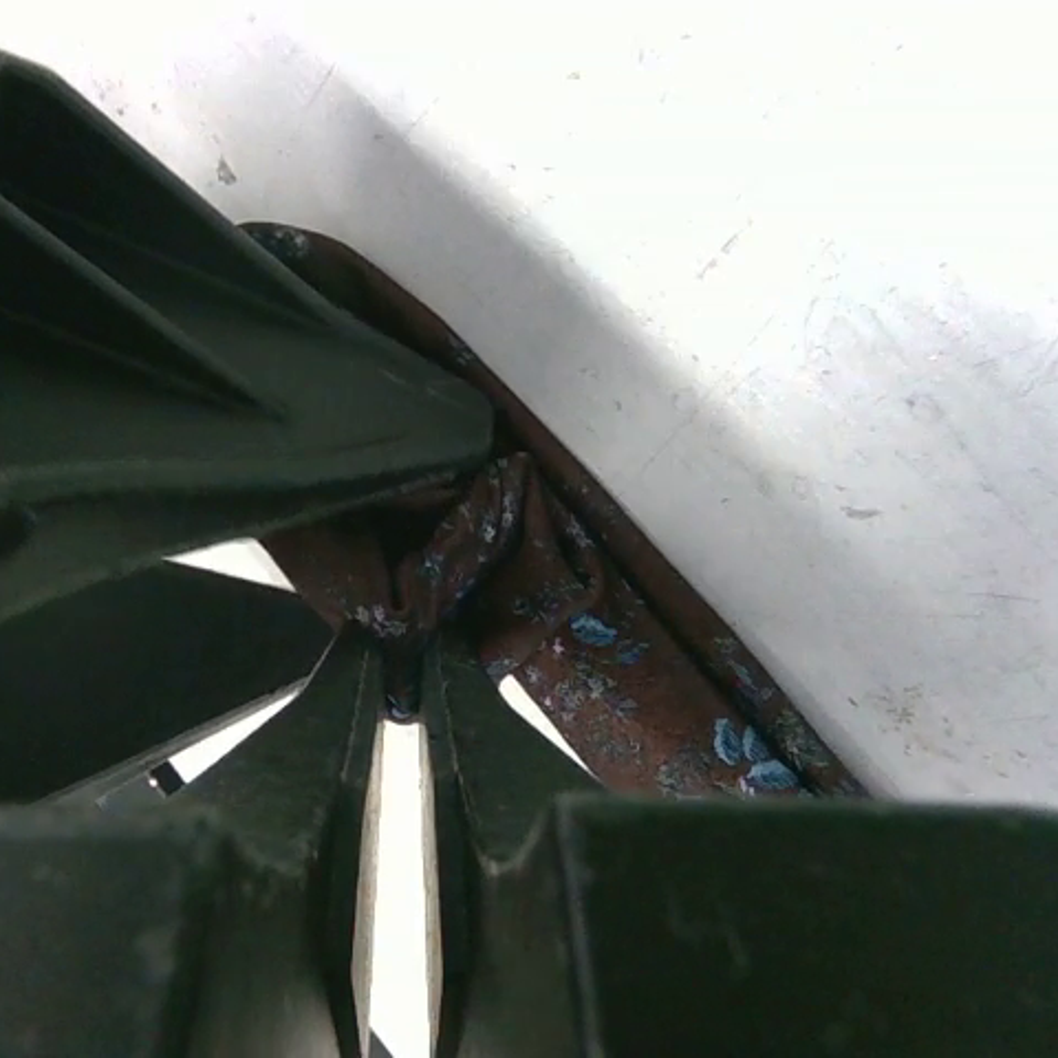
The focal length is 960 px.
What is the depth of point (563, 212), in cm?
12.6
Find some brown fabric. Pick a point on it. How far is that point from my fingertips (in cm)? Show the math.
Where the fingertips would meet: pixel (400, 645), depth ≈ 14.9 cm
Brown fabric: pixel (508, 552), depth ≈ 14.5 cm
Ahead = object depth - fingertip depth = 14.5 - 14.9 = -0.4 cm
Right of the fingertips ≈ 1.6 cm
Down from the fingertips ≈ -1.5 cm
Distance = √(ahead² + right² + down²) = √((-0.4)² + 1.6² + (-1.5)²) = 2.2 cm
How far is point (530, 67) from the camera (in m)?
0.120
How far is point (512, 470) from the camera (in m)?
0.143
